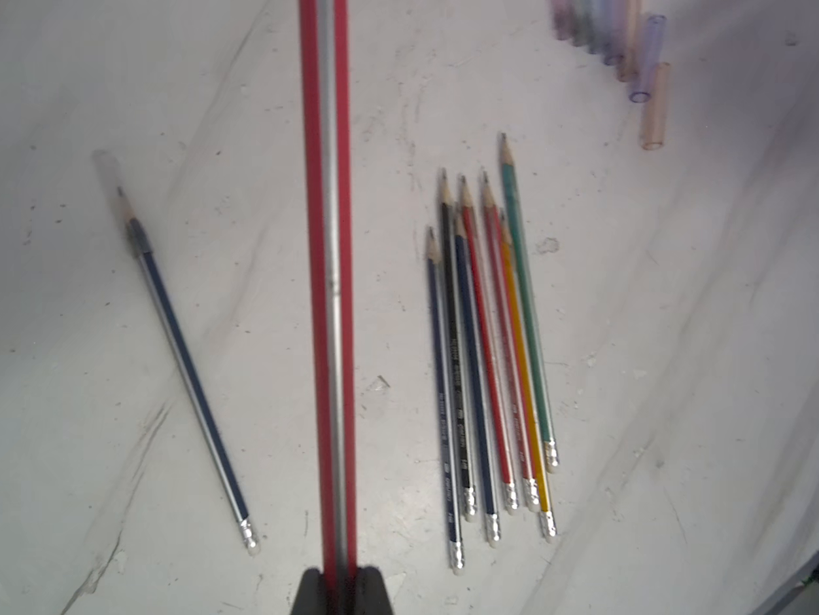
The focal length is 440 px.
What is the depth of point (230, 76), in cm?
22.8
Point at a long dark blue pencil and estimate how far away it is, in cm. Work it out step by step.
Location: (135, 225)
Edges: (120, 188), (254, 553)
Apparent size = sqrt((254 - 120)**2 + (553 - 188)**2) = 389 px
Real size ~ 18.8 cm
Depth = focal length * real size / apparent size = 440 * 18.8 / 389 = 21.3 cm
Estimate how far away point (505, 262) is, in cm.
25.5
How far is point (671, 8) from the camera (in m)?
0.276
